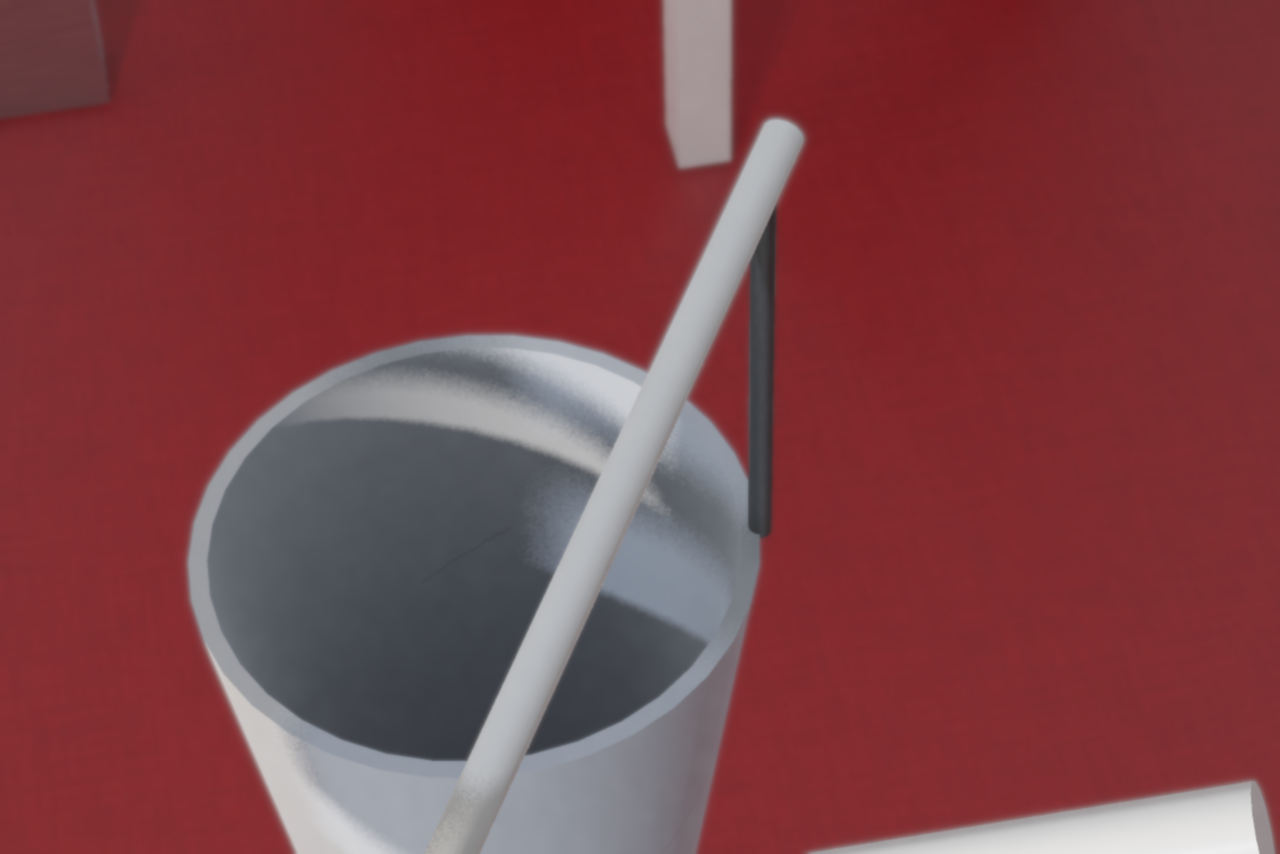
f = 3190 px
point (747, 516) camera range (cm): 50.0
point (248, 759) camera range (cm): 190.6
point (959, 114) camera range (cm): 226.5
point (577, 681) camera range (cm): 57.2
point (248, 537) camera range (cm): 51.7
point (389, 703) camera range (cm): 56.9
